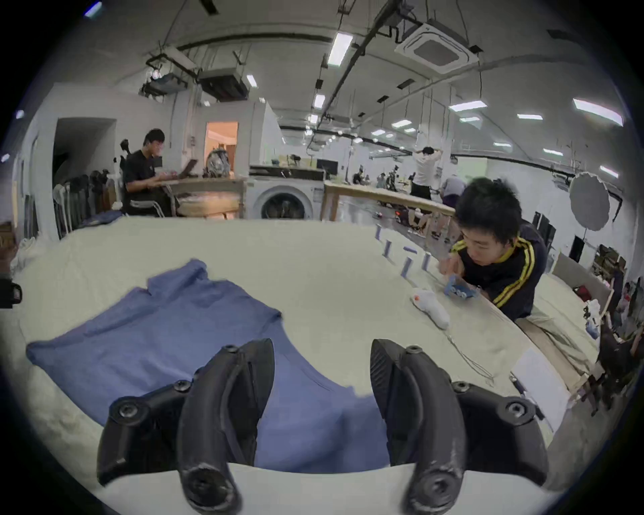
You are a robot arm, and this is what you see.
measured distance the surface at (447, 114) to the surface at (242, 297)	306 in
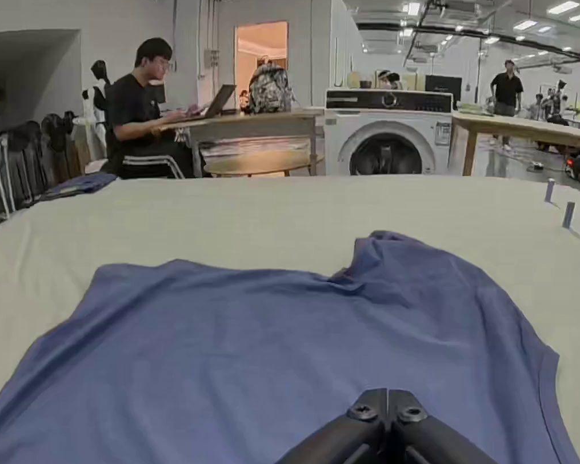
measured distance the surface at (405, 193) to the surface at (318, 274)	18 in
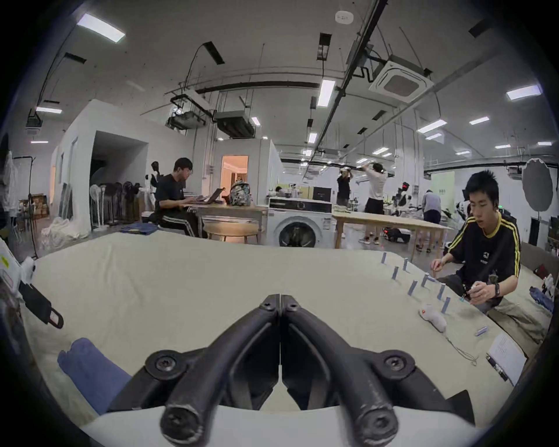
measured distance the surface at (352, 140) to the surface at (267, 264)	344 in
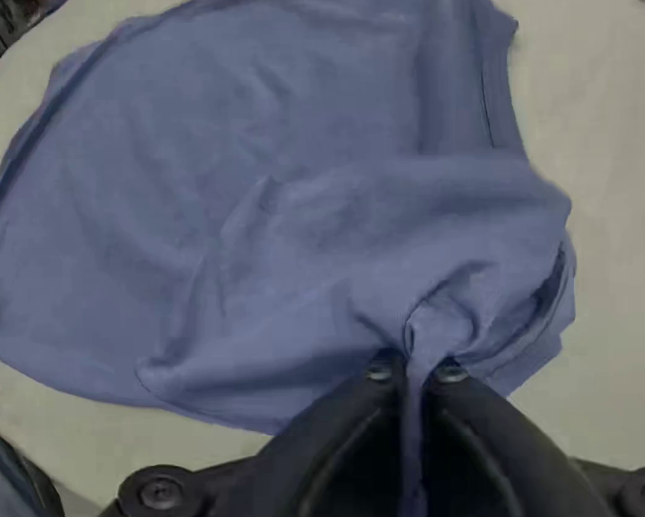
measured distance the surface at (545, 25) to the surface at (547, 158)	6 in
